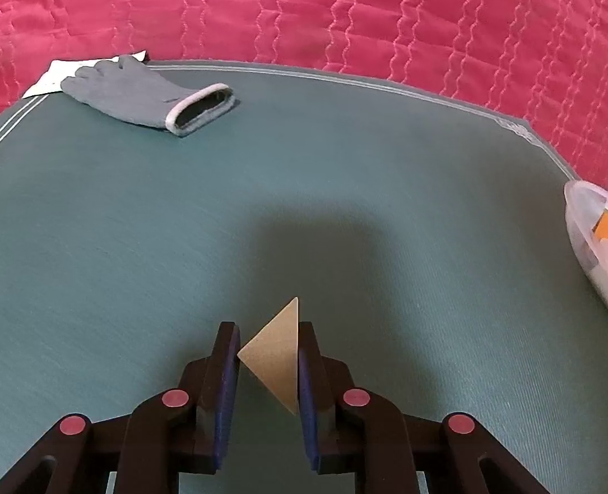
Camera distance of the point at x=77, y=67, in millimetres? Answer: 334 millimetres.
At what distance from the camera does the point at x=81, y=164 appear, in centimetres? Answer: 21.3 centimetres.
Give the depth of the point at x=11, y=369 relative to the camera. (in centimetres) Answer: 10.7 centimetres.
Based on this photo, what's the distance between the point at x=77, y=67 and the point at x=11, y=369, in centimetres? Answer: 40.4 centimetres.
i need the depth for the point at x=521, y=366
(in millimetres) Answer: 162 millimetres.
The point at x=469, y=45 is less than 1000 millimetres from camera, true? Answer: Yes.
